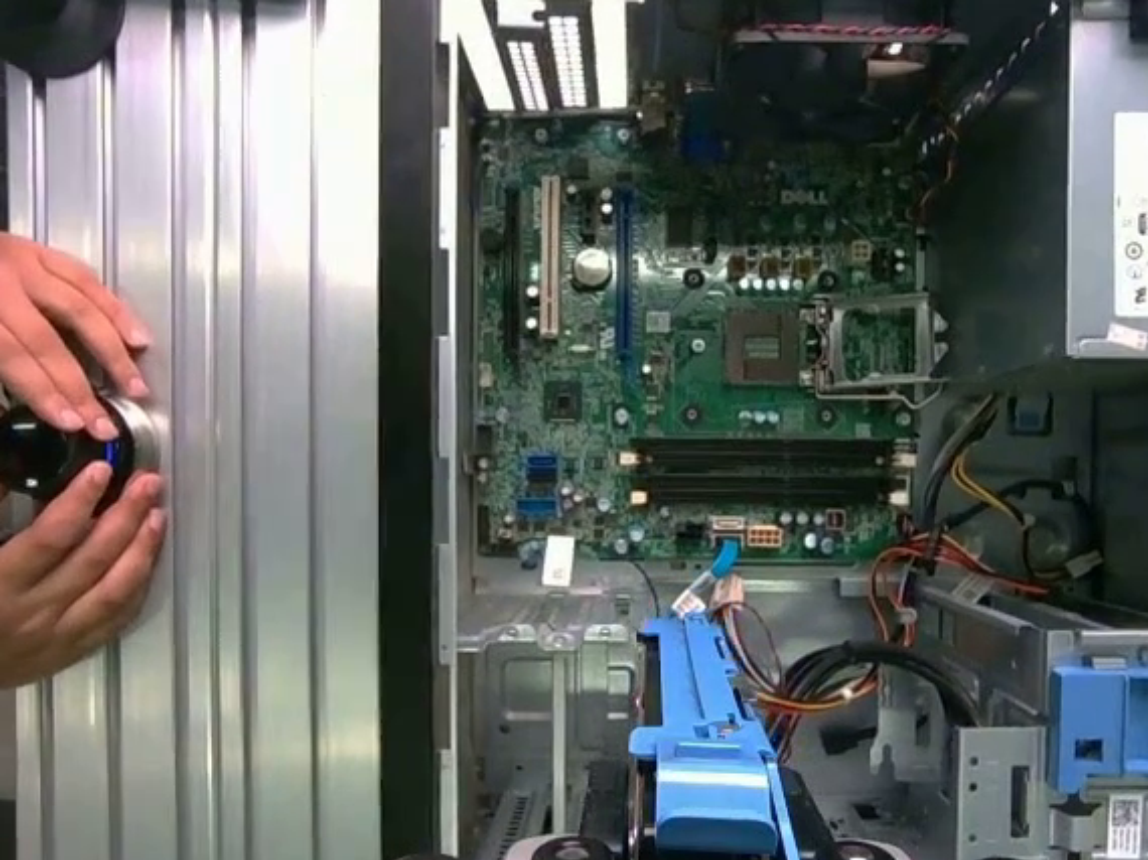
width of the motherboard - 9.8 inches
distance from camera to the motherboard - 17.5 inches
